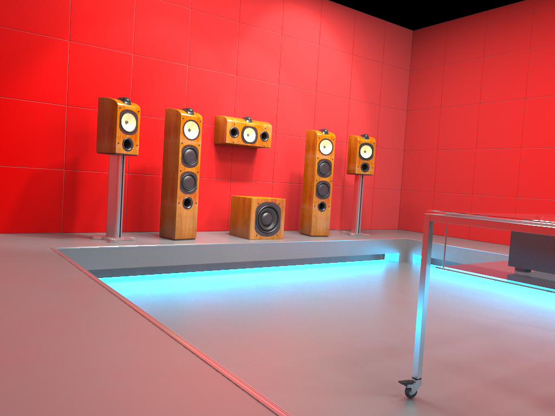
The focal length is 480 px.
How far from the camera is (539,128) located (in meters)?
4.73

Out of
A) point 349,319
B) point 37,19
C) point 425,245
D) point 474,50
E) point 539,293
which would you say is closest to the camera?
point 425,245

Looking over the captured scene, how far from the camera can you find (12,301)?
5.89ft

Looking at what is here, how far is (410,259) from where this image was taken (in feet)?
16.4

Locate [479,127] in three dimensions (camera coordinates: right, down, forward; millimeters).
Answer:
(2210, -879, 5248)

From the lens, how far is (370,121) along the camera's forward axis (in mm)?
5701

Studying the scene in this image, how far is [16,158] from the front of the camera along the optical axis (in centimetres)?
358

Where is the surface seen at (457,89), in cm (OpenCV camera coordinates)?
(205, -136, 549)

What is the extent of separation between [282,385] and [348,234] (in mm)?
3368

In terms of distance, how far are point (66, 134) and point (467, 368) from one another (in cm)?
325

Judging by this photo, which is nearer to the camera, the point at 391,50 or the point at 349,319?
the point at 349,319

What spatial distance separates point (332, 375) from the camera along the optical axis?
191 cm

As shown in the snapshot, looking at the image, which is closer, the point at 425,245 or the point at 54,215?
the point at 425,245

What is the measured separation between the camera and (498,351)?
7.68ft

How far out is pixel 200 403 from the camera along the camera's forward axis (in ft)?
3.53

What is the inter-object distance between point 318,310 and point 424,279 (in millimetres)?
1253

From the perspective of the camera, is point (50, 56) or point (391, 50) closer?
point (50, 56)

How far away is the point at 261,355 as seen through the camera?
2087 mm

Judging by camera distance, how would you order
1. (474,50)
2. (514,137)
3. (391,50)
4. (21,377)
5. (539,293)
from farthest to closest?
(391,50) → (474,50) → (514,137) → (539,293) → (21,377)

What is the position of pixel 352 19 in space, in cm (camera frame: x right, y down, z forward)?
(84, -212, 540)

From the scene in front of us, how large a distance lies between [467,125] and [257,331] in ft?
13.1

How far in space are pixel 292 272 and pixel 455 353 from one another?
1937 millimetres

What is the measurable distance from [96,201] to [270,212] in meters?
1.45
